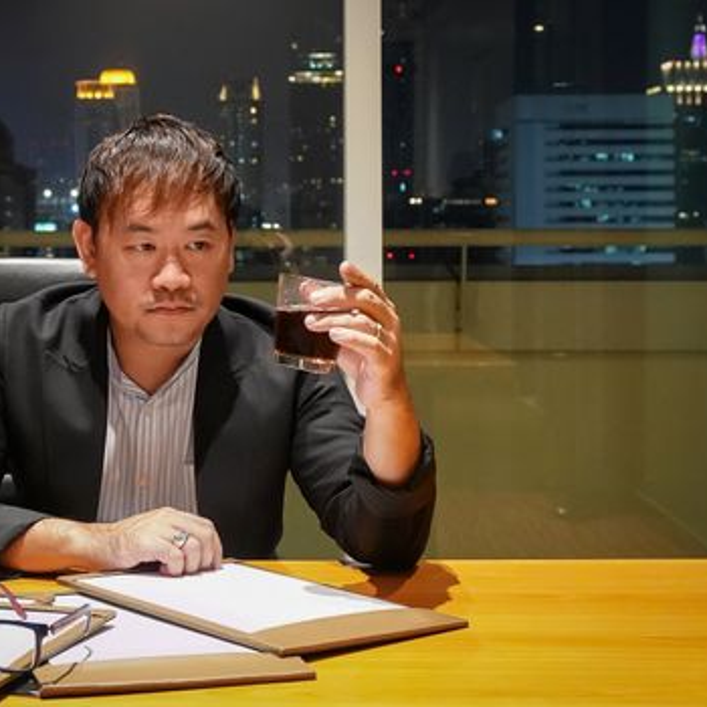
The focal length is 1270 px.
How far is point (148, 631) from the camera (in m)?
1.17
